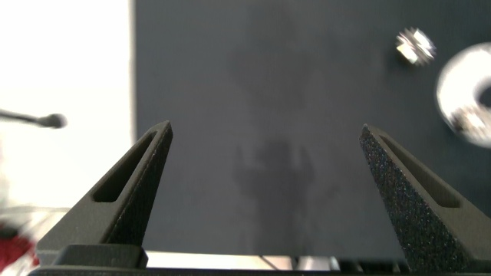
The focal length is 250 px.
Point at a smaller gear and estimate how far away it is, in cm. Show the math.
Location: (415, 46)
Endpoints: (401, 32), (429, 60)
Size in the image = √((429 − 401)² + (60 − 32)²) = 40 px
Actual size ≈ 6.1 cm
Distance = focal length × actual size / size in the image = 250 × 6.1 / 40 = 38.1 cm
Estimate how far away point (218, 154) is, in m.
0.431
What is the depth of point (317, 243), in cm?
41.1
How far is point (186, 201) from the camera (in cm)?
44.0
